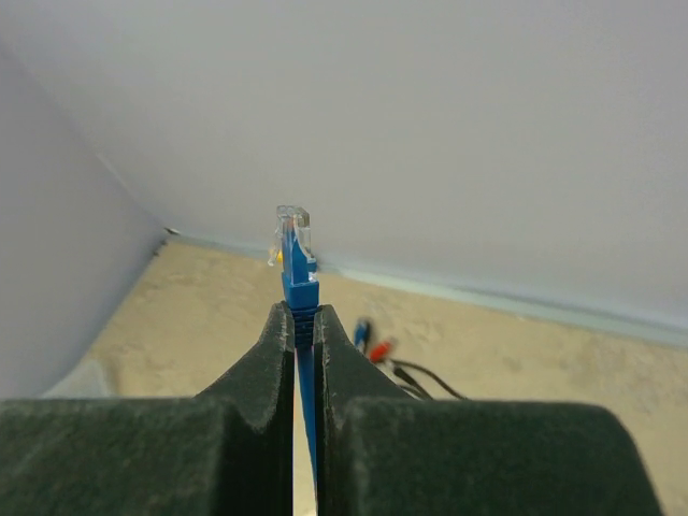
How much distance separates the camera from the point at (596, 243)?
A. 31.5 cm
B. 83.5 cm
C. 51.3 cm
C
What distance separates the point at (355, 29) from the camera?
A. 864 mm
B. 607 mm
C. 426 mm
C
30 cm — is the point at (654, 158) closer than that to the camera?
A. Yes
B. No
B
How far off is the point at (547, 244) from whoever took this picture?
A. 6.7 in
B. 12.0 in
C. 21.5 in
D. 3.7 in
C
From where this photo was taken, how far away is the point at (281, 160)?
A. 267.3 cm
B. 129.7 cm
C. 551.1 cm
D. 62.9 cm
D
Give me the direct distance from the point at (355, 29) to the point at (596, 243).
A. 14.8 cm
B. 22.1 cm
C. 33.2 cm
C
